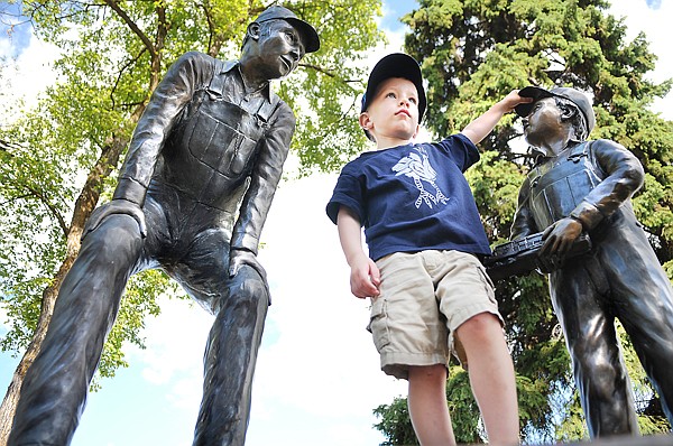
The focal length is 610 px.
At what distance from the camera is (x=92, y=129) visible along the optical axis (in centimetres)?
1109

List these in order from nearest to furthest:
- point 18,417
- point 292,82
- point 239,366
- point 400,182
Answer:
point 18,417, point 239,366, point 400,182, point 292,82

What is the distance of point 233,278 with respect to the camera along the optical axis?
275 centimetres

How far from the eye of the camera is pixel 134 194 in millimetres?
2734

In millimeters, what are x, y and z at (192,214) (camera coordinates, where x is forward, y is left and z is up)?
(3057, 724, 42)

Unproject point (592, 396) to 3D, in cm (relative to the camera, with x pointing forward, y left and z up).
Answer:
(271, -114, -77)

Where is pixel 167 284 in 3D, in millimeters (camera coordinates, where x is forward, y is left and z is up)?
(12516, 3471, -1257)

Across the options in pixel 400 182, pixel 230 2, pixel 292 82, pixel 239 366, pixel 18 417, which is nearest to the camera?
pixel 18 417

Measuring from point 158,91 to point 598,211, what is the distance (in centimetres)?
223

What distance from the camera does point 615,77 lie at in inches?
446

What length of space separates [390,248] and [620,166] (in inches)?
48.2

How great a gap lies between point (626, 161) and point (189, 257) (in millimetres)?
2182

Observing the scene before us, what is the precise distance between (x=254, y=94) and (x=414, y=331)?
1695mm

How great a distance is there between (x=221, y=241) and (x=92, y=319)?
0.87 meters

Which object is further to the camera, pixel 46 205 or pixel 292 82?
pixel 292 82

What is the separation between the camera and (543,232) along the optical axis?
2846mm

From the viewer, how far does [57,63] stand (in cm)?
1306

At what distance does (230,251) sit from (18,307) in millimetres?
10870

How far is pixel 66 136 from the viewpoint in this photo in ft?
38.7

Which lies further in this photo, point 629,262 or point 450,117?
point 450,117

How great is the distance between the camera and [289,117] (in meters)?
3.54

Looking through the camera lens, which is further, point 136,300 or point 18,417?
point 136,300

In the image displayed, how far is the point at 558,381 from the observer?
29.4ft
